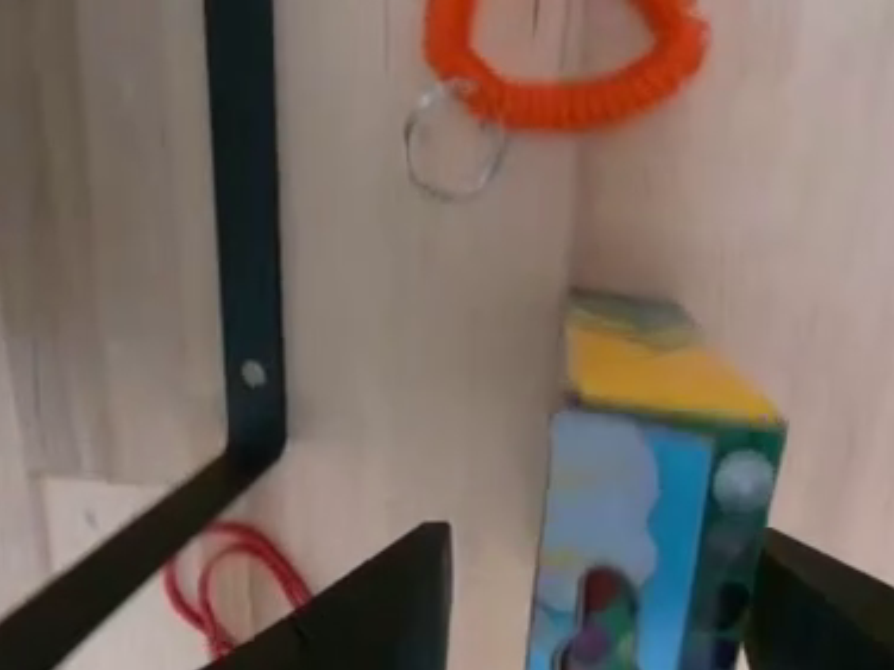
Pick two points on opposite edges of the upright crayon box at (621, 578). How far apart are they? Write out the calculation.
Real span: about 2.5 cm
Edge pixels: (538, 570), (751, 593)
Span in pixels = sqrt((751 - 538)^2 + (593 - 570)^2) = 214 px
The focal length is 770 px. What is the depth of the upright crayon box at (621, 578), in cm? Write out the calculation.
Distance = focal length * real span / span in pixels = 770 * 2.5 / 214 = 9.0 cm
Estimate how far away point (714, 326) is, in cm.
18.2
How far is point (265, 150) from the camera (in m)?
0.17
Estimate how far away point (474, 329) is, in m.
0.18
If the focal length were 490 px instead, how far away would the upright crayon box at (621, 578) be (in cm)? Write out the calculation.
Distance = focal length * real span / span in pixels = 490 * 2.5 / 214 = 5.7 cm
